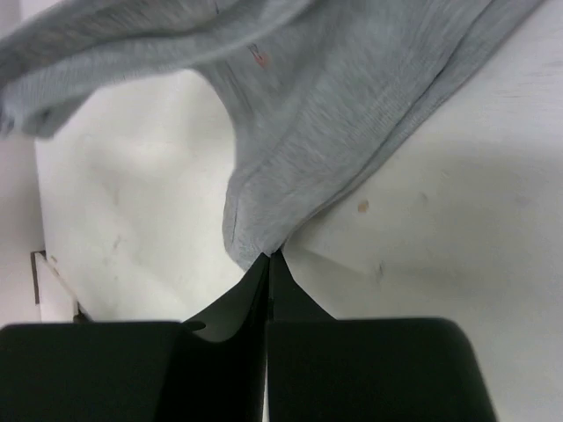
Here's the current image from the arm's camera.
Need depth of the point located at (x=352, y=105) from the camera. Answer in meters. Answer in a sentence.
Measured from the camera, the point located at (x=352, y=105) is 0.130 meters away.
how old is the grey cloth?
i can't tell its age from a photo.
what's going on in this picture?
a dark gripper is pinching a piece of grey cloth above a pale, slightly shiny surface with a few small specks on it.
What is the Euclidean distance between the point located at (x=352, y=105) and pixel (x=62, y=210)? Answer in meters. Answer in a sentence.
Between the point located at (x=352, y=105) and pixel (x=62, y=210), the distance is 0.429 meters.
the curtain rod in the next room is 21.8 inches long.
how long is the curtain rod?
21.8 inches
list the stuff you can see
grey cloth, black gripper fingers, pale surface, small specks
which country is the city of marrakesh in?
marrakesh is in morocco.
